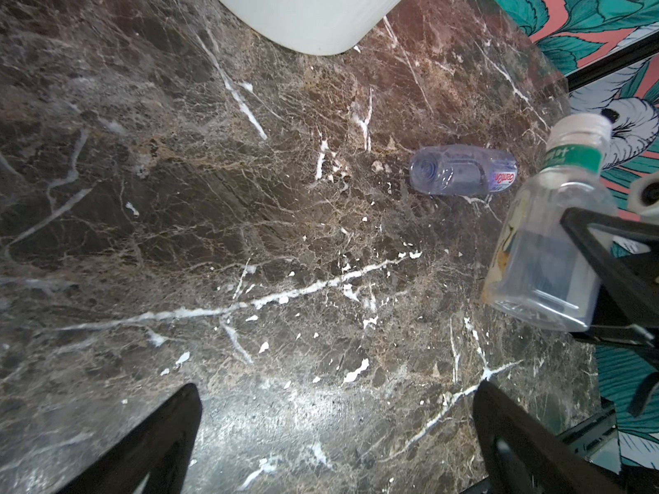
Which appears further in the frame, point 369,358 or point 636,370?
point 636,370

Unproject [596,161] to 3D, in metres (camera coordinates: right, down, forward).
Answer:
(0.203, -0.061, 0.205)

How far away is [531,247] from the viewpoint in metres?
0.198

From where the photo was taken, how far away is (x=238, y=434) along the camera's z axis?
0.202 meters

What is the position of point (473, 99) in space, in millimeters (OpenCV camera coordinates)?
(220, -211, 414)

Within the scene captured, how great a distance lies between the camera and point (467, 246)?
370 mm

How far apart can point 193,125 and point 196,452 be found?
0.687ft

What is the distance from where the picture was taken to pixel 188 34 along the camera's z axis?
0.206m

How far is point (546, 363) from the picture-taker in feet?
1.506

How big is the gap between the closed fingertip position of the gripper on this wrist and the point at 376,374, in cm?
19.2

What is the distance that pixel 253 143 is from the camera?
22.5 cm

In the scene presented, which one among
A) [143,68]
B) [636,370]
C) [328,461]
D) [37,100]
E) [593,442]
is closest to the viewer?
[37,100]

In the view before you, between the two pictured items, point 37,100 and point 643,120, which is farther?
point 643,120

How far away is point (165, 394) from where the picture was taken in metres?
0.181

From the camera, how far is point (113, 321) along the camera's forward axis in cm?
17.0

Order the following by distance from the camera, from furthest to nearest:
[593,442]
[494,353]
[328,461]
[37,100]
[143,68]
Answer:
[593,442] → [494,353] → [328,461] → [143,68] → [37,100]

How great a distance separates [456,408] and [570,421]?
0.330 metres

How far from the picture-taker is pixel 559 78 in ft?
2.066

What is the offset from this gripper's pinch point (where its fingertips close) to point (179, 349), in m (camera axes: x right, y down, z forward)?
(-0.099, 0.015, 0.091)

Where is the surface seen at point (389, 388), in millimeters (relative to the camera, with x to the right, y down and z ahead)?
(59, 131, 278)

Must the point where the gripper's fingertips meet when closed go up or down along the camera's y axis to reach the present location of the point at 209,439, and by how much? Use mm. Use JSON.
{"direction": "down", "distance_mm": 73}

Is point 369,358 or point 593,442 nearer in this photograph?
point 369,358

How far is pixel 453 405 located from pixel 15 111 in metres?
0.435

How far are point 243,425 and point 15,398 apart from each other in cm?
12.3

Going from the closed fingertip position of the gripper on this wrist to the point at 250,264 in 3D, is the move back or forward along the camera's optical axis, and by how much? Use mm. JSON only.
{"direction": "forward", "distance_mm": 120}

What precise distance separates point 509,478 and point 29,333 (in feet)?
0.731

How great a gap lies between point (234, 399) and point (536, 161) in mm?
613
